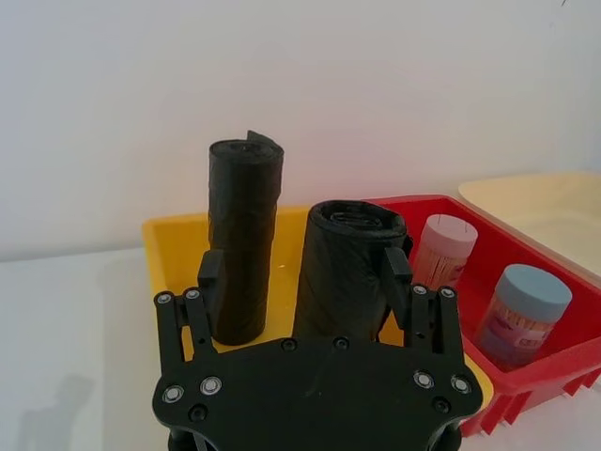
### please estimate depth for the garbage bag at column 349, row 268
Approx. 18.0 cm

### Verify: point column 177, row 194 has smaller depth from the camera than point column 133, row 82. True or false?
False

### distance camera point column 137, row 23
Approx. 31.0 cm

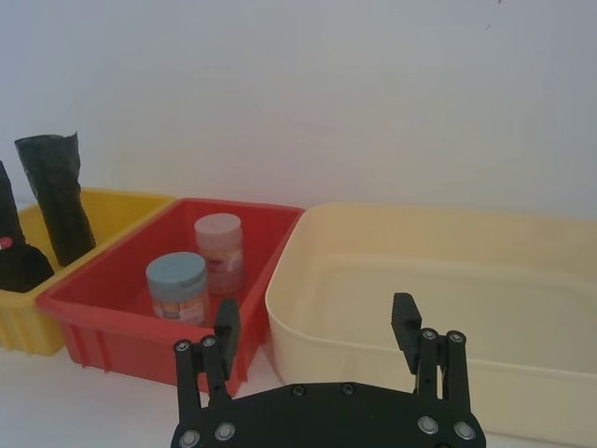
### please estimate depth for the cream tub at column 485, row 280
Approx. 43.4 cm

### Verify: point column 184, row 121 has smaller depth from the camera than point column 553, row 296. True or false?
False

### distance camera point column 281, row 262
Approx. 33.2 cm

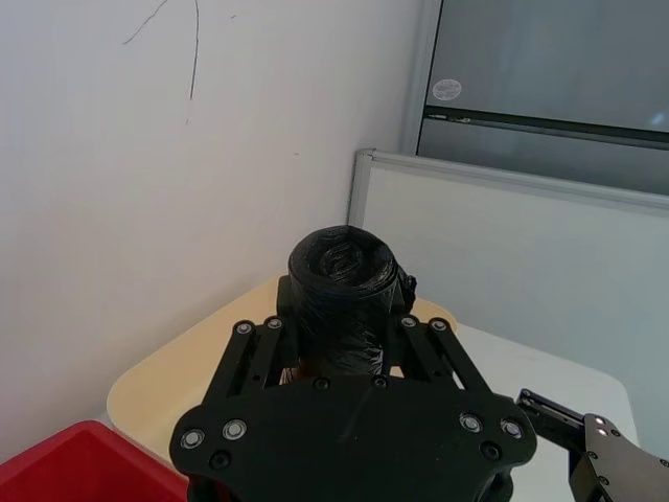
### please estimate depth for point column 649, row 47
Approx. 84.6 cm

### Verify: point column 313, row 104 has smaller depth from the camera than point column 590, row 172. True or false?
True

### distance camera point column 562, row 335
Approx. 77.5 cm

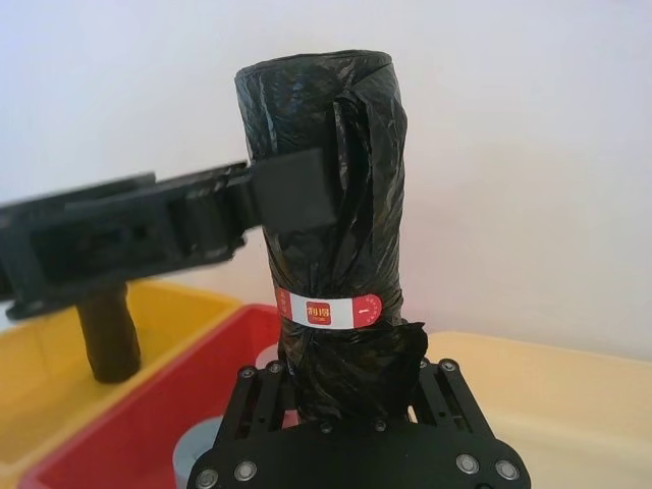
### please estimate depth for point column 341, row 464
Approx. 10.4 cm

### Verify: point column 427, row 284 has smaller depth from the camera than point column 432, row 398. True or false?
False

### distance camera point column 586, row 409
Approx. 33.3 cm

